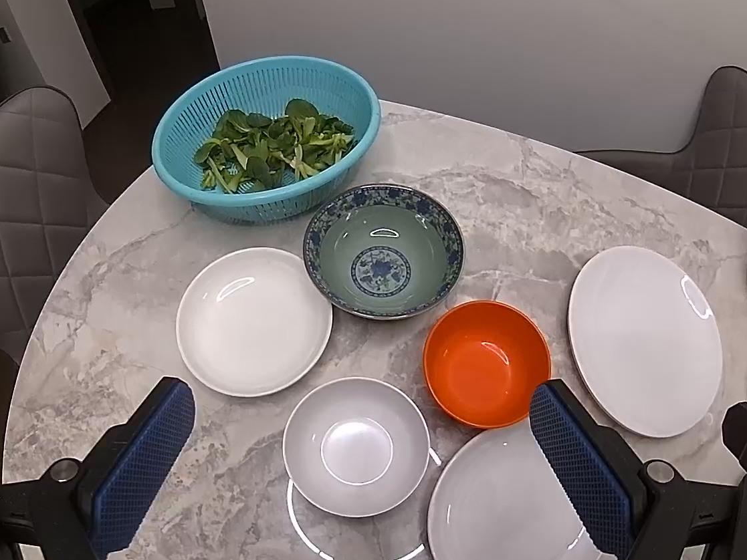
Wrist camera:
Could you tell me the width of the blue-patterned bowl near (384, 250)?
15.2 centimeters.
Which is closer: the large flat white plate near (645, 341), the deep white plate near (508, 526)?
The deep white plate.
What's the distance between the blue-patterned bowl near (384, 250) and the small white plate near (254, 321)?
15.1 centimeters.
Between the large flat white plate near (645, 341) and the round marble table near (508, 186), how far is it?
25.3 centimeters.
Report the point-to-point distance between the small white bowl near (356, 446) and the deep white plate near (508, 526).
15.9 centimeters.
